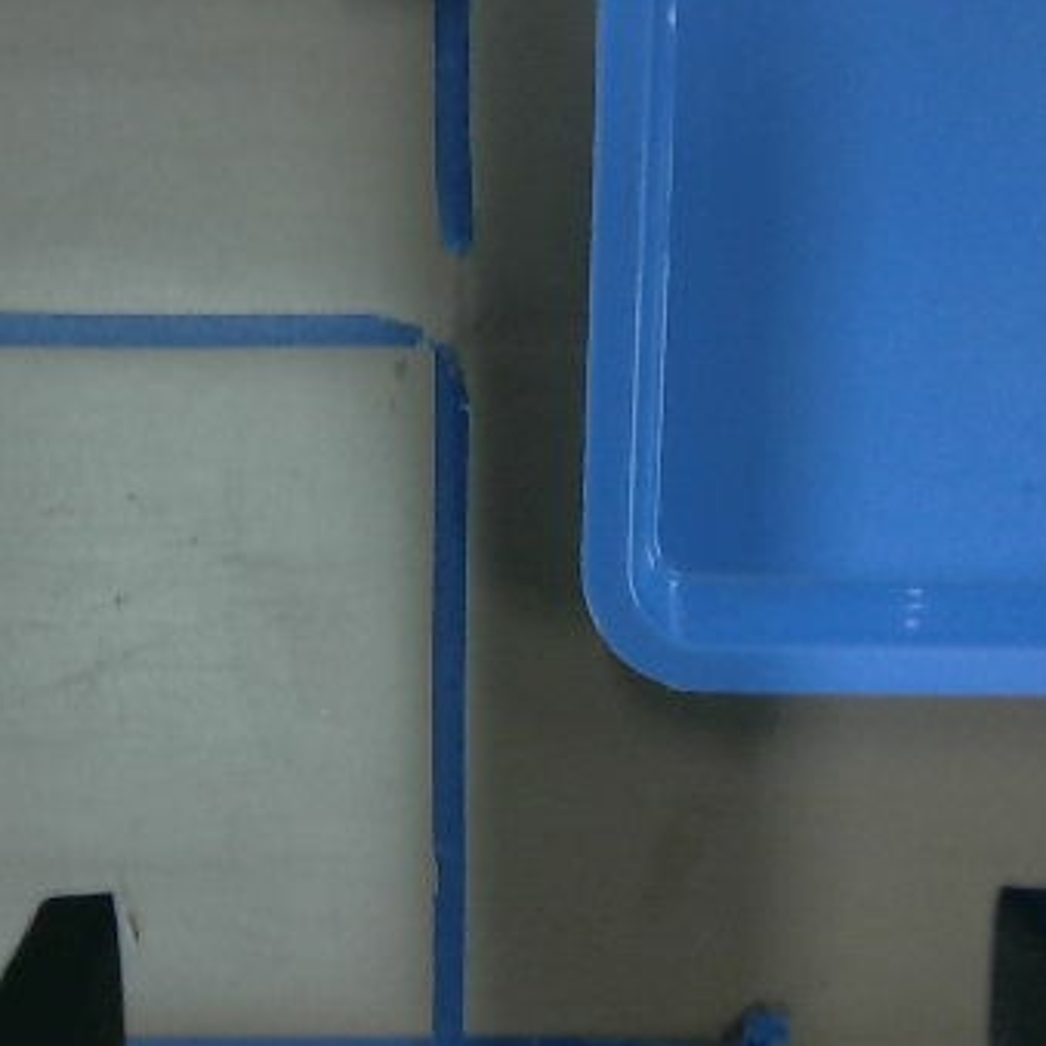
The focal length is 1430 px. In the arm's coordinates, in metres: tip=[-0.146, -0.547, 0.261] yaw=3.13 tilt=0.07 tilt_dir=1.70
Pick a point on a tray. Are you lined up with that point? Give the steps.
Tray: pixel (1010, 313)
Where the gripper would land: (491, 422)
Offset right in the picture ~ 0.154 m
Offset up in the picture ~ 0.031 m
Picture right, in the arm's axes = (cos(yaw), sin(yaw)) = (cos(3.13), sin(3.13)) = (-1.000, 0.012)
Picture up, in the arm's axes = (-sin(yaw), cos(yaw)) = (-0.012, -1.000)
Move = offset right * picture right + offset up * picture up = 0.154 * (-1.000, 0.012) + 0.031 * (-0.012, -1.000) = (-0.154, -0.029) m
Target = tip + move = (-0.146, -0.547) + (-0.154, -0.029) = (-0.300, -0.576) m
Distance to move = sqrt((-0.154)**2 + (-0.029)**2) = 0.157 m
Lined up (within 0.02 m)? 0.157 >= 0.02, so no
